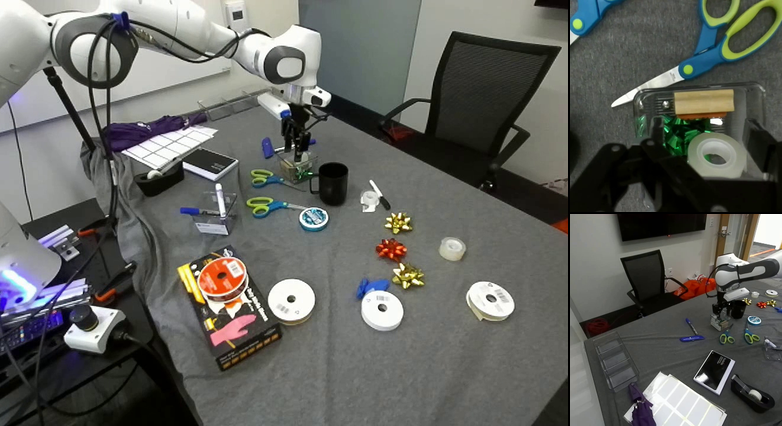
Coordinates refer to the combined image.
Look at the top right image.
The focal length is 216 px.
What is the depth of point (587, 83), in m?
0.239
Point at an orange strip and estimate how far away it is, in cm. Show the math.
Location: (701, 116)
Opposite edges: (678, 117), (725, 114)
Size in the image = sqrt((725 - 678)^2 + (117 - 114)^2) = 47 px
Actual size ≈ 4.3 cm
Distance from the camera = focal length * actual size / size in the image = 216 * 4.3 / 47 = 19.8 cm
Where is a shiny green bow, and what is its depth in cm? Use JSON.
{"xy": [674, 140], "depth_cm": 22.3}
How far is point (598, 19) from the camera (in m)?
0.222
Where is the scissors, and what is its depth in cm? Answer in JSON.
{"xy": [702, 63], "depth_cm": 22.3}
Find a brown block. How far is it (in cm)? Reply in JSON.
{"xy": [703, 101], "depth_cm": 18.5}
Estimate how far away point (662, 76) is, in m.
0.231
